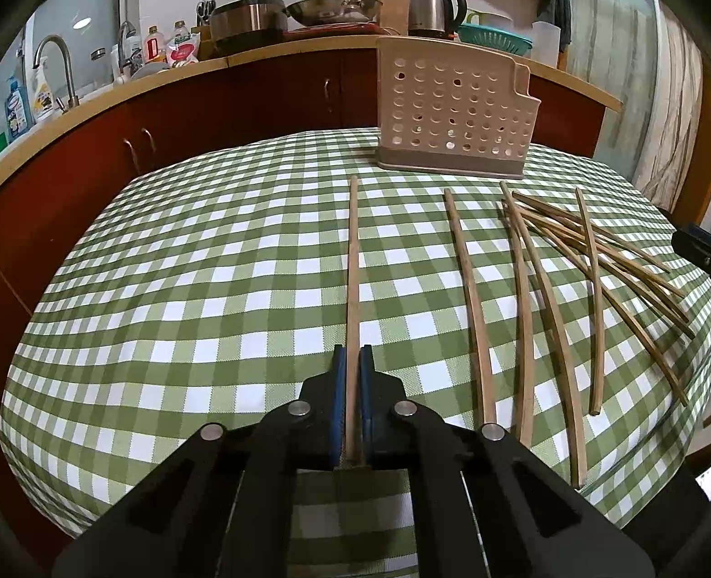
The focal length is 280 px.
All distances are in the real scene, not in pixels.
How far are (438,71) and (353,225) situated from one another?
0.176 meters

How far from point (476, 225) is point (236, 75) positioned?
83.3 centimetres

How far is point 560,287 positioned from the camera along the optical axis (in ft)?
0.517

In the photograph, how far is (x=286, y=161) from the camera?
304mm

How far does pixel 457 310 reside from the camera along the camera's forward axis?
0.148 m

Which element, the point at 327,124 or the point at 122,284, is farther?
the point at 327,124

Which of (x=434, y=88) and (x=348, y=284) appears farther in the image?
(x=434, y=88)

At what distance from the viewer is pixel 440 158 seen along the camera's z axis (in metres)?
0.266

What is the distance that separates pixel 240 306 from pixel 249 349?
3.1 centimetres

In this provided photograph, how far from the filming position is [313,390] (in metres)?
0.085

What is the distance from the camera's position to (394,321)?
0.476 feet

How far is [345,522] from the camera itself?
3.07 inches

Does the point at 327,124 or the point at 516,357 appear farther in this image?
the point at 327,124

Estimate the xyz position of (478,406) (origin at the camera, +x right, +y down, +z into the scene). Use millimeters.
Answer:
(56, 54, 111)

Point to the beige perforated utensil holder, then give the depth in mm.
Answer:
[453, 119], 232 mm

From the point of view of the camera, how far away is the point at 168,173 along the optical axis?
0.332 m

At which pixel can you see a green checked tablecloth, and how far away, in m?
(195, 287), 0.163 m

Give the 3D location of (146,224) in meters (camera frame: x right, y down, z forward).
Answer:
(-0.220, -0.068, 0.230)

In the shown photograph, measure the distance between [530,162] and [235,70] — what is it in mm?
810
